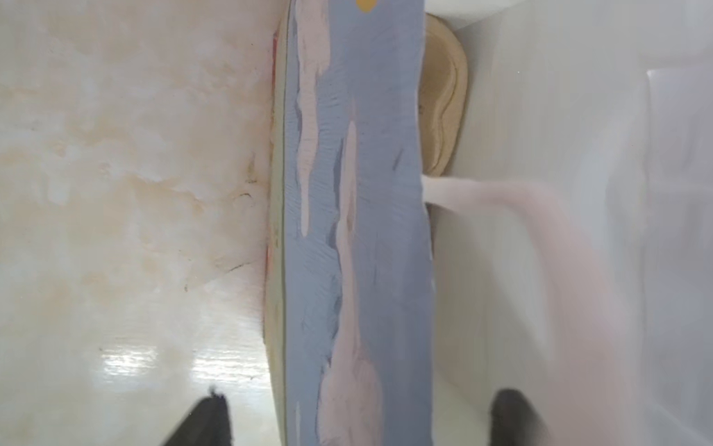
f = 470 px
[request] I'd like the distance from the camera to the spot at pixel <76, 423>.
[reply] 330mm
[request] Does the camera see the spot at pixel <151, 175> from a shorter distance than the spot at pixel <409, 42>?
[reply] no
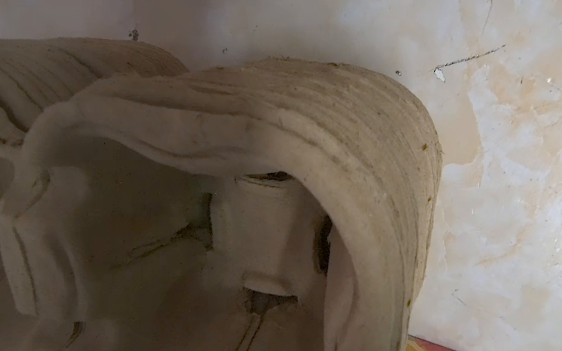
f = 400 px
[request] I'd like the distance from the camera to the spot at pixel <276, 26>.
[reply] 220mm
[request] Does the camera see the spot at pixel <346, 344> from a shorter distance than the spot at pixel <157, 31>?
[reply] yes
